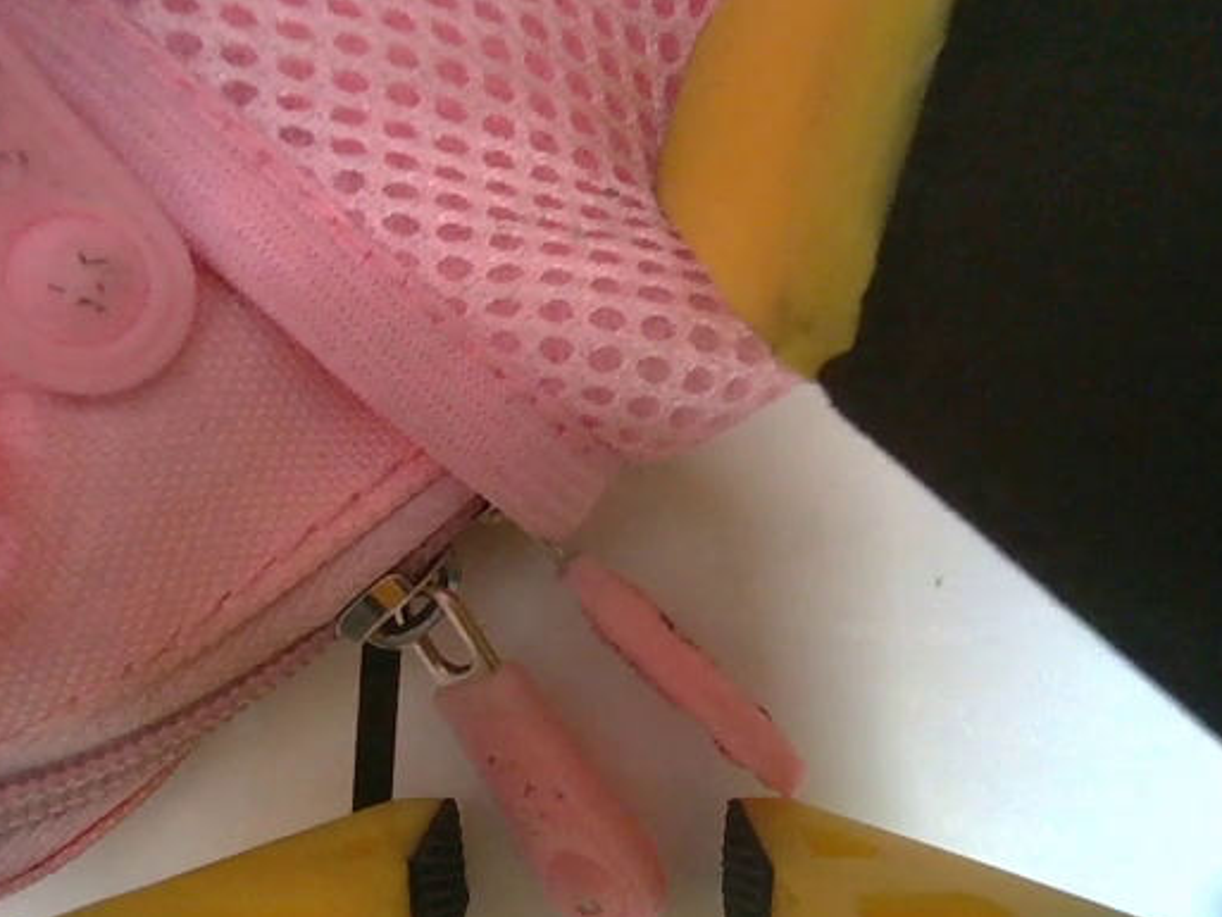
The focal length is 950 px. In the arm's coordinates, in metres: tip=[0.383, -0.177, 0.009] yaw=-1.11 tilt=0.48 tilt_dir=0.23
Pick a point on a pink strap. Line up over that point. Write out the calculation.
Pink strap: at (594, 856)
Where the gripper would land: (590, 841)
Error right in the image: about 0.000 m
Error up in the image: about 0.001 m
Image right, in the arm's axes = (cos(yaw), sin(yaw)) = (cos(-1.11), sin(-1.11)) = (0.445, -0.896)
Image up, in the arm's axes = (-sin(yaw), cos(yaw)) = (0.896, 0.445)
Move = error right * image right + error up * image up = 0.000 * (0.445, -0.896) + 0.001 * (0.896, 0.445) = (0.001, 0.000) m
Target = tip + move = (0.383, -0.177) + (0.001, 0.000) = (0.384, -0.177) m
Distance to move = sqrt(0.001^2 + 0.000^2) = 0.001 m
Lined up before the move (within 0.02 m)? 0.001 < 0.02, so yes
